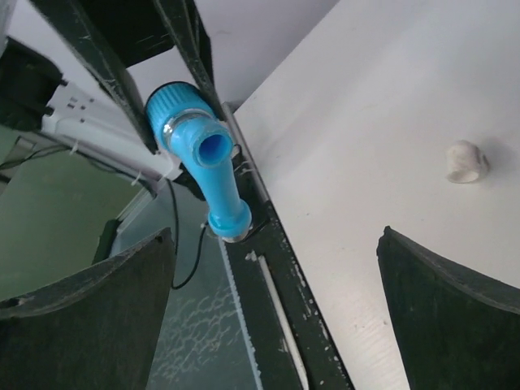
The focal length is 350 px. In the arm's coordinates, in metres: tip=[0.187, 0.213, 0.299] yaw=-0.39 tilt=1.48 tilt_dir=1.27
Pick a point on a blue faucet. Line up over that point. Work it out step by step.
Blue faucet: at (190, 133)
Spot straight below the gripper: (476, 331)
Error right in the image ≈ -0.034 m
Error up in the image ≈ 0.057 m
Image right, in the arm's axes = (cos(yaw), sin(yaw)) = (cos(-0.39), sin(-0.39)) = (0.925, -0.380)
Image up, in the arm's axes = (-sin(yaw), cos(yaw)) = (0.380, 0.925)
Move = error right × image right + error up × image up = -0.034 × (0.925, -0.380) + 0.057 × (0.380, 0.925) = (-0.010, 0.066) m
Target = tip + move = (0.187, 0.213) + (-0.010, 0.066) = (0.177, 0.279) m
Distance to move = √((-0.010)² + 0.066²) = 0.067 m
Lined up before the move (within 0.02 m)? 0.067 ≥ 0.02, so no
